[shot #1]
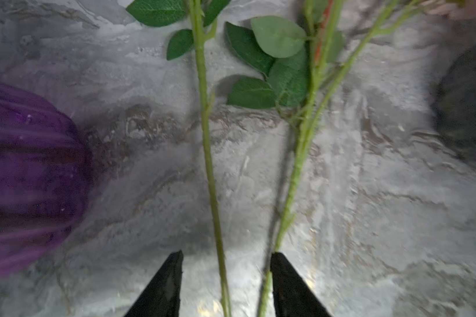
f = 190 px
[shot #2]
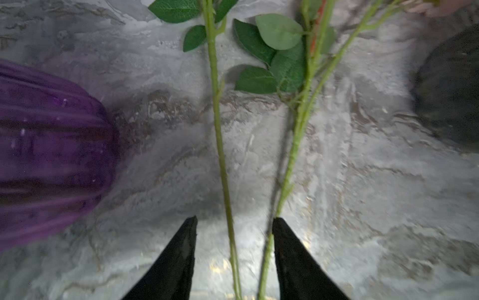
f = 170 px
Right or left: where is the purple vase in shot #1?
left
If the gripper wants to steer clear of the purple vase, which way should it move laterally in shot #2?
right
